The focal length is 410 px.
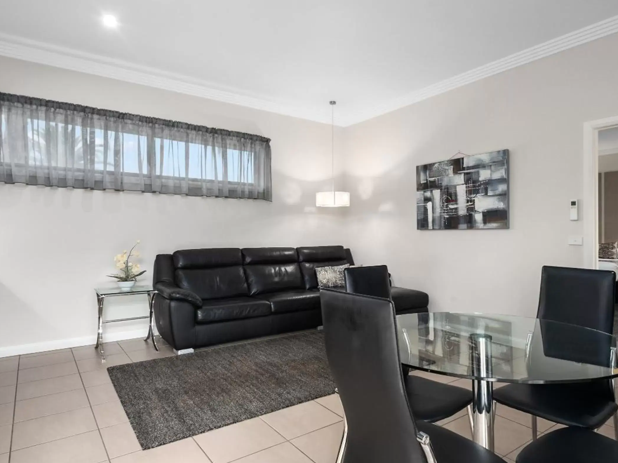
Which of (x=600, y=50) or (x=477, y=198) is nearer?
(x=600, y=50)

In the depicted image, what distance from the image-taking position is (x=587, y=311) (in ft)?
7.38

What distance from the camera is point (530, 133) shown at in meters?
3.80

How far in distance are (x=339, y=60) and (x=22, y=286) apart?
12.3ft

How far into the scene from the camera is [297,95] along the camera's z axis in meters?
5.33

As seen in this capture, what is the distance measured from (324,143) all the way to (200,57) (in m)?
2.38

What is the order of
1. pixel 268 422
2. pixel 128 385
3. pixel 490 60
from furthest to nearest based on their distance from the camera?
pixel 490 60 > pixel 128 385 > pixel 268 422

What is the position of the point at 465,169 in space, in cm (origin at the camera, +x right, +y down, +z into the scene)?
(172, -68, 438)

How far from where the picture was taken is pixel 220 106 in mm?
5250

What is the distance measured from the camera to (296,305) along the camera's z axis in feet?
15.1

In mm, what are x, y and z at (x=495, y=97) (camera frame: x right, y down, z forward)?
(1936, -1387, 4114)

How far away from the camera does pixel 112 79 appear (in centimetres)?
456

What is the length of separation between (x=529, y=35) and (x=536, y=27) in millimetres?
147

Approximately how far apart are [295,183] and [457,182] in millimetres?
2302

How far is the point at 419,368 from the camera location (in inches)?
62.1

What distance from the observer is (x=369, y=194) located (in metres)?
5.82

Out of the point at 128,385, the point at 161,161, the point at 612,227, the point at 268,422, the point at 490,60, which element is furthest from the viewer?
the point at 612,227

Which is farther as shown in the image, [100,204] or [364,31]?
[100,204]

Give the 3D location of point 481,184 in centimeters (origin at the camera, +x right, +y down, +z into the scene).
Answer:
(183, -49, 421)

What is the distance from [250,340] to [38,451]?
2314 millimetres

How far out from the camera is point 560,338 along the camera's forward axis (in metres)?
1.95

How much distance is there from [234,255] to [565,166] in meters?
3.61

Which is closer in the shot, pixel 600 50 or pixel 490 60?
pixel 600 50
